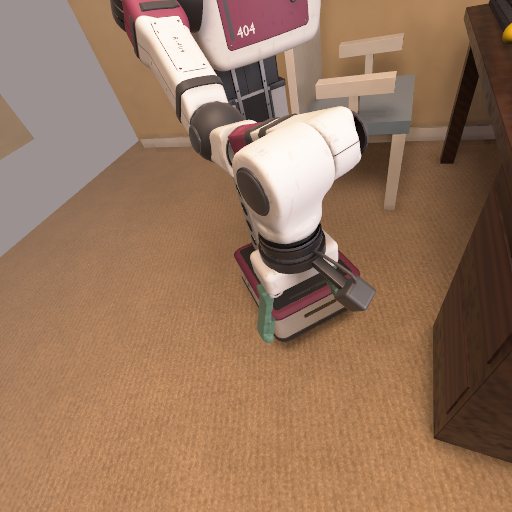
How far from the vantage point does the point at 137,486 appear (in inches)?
38.85

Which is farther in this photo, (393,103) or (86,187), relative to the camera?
(86,187)

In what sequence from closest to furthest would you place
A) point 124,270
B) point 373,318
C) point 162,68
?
point 162,68 < point 373,318 < point 124,270

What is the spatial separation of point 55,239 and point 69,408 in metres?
1.38

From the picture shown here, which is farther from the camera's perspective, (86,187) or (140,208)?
(86,187)

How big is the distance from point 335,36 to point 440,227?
131.0cm

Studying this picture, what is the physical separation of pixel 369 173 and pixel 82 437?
2015 millimetres

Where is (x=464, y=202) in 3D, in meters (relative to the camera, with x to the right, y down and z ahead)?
(1.098, -0.282, 1.557)

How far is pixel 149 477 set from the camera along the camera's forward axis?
99.7 centimetres

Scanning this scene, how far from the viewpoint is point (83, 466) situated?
1064 millimetres

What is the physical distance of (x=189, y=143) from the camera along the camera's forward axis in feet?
9.04

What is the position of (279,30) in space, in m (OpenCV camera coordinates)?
(0.046, -0.443, 0.580)

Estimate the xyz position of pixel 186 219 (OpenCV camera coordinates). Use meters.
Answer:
(-0.466, -0.245, 1.983)

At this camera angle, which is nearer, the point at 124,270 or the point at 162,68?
the point at 162,68

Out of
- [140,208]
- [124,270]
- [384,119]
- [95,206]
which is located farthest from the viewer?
[95,206]

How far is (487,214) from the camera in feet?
2.22

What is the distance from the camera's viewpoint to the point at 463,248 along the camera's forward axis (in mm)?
1361

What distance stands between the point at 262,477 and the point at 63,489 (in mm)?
705

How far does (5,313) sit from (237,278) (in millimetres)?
1392

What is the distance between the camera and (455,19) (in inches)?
61.51

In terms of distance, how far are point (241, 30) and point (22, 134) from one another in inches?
184.61

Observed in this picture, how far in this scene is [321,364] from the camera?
44.69 inches

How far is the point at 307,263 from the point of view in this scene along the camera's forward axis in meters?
0.28
